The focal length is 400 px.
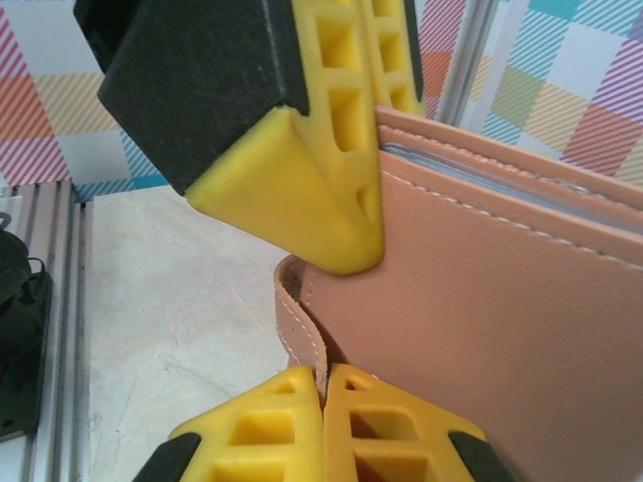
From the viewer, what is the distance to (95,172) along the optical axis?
0.639 m

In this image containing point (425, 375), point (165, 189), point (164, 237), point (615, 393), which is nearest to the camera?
point (615, 393)

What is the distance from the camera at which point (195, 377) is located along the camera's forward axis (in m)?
0.392

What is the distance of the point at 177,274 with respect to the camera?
0.493 meters

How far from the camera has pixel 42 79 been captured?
53.0 cm

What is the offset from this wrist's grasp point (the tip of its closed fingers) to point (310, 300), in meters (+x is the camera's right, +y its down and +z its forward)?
(-0.003, -0.020, 0.009)

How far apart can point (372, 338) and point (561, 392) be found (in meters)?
0.037

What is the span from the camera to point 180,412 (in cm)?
36.5

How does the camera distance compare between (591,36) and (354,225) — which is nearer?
(354,225)

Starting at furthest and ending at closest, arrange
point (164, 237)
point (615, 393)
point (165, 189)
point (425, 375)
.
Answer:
point (165, 189), point (164, 237), point (425, 375), point (615, 393)

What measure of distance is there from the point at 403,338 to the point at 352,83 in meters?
0.053

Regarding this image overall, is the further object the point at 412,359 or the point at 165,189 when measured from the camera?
the point at 165,189

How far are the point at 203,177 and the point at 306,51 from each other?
0.097 ft

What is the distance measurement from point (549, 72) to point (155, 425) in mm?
739

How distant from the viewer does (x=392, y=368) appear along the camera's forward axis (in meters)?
0.088

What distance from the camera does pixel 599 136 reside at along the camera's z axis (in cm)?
58.2

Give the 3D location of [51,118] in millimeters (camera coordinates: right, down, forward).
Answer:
(-383, -178, 565)

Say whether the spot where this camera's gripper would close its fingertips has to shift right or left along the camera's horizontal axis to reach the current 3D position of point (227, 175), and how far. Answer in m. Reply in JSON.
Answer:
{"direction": "left", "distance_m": 0.017}

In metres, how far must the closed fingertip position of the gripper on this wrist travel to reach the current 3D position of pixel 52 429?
0.371

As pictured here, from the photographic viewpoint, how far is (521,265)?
0.065m

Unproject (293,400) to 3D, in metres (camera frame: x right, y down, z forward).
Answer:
(-0.004, 0.030, 0.074)

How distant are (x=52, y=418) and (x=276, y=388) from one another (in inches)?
14.97

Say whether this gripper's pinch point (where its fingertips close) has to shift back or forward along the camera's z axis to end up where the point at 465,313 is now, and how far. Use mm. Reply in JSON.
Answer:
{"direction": "back", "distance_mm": 17}

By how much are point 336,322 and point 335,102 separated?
51 millimetres

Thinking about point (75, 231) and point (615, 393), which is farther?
point (75, 231)

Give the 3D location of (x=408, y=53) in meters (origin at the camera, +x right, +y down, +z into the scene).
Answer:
(0.021, -0.044, 0.091)

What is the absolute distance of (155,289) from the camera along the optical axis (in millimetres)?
472
